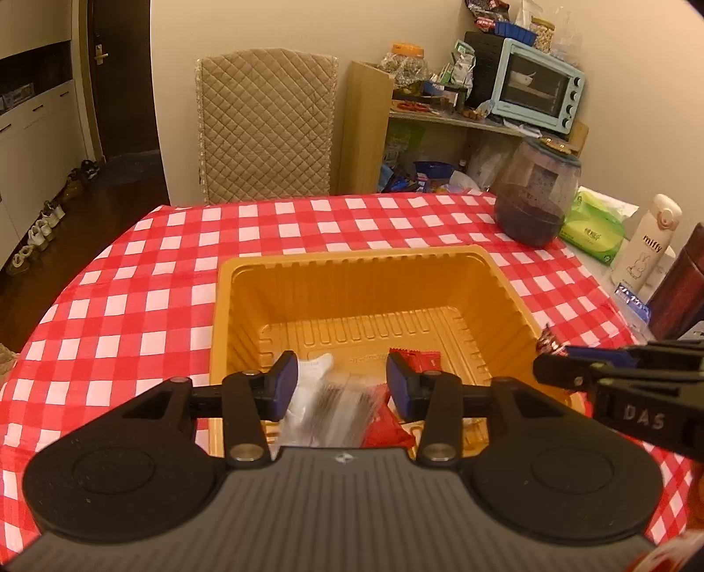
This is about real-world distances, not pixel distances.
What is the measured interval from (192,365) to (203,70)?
867 millimetres

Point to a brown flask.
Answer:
(682, 282)

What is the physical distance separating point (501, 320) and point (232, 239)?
0.335 metres

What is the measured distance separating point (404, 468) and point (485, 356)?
28.6 cm

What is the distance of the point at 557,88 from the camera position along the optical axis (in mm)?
920

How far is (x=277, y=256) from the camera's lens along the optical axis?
298 millimetres

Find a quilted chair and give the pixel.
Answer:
[266, 128]

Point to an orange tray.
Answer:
(247,282)

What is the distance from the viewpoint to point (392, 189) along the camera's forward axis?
1.045 meters

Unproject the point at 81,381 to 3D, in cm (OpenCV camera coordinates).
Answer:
(-25.5, 10.1, 23.2)

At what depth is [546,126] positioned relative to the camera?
1.009m

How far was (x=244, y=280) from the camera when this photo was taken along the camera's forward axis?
28.8 centimetres

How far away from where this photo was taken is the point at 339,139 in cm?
122.2

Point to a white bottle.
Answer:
(649,244)

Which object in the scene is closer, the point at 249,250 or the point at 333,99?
the point at 249,250

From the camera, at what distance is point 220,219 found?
17.45 inches

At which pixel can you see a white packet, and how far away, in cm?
(315, 365), 27.3 cm

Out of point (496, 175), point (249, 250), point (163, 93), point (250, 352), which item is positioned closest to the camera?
point (250, 352)

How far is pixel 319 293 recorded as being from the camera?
0.314 metres

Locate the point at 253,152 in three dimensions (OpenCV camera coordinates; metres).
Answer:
(-0.283, -0.397, 0.954)

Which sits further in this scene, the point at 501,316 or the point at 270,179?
the point at 270,179

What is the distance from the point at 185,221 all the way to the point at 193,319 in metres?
0.191
